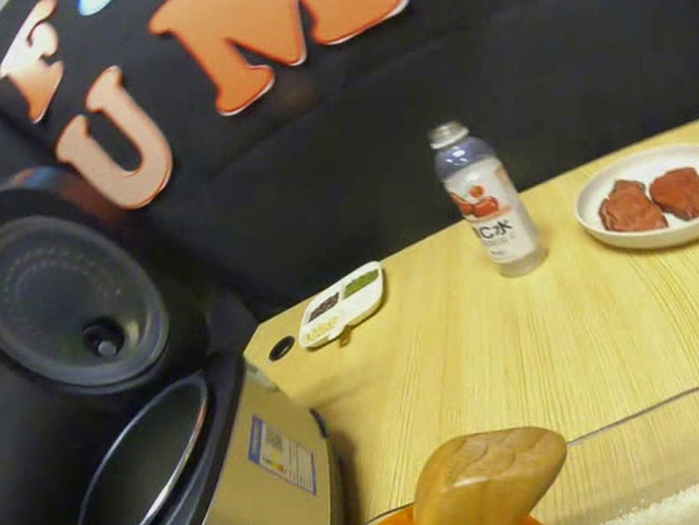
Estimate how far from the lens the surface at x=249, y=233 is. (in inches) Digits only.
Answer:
32.8
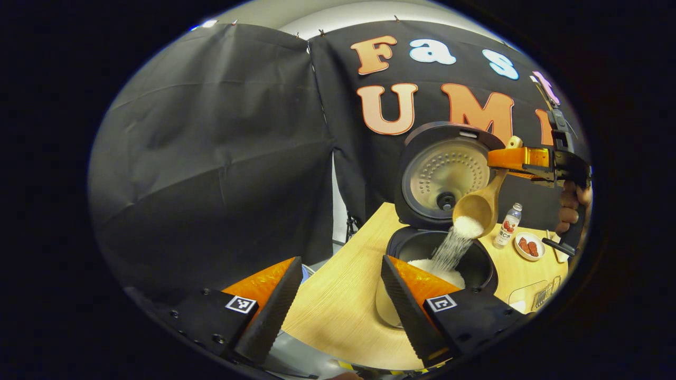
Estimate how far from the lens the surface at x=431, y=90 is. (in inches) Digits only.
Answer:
22.1
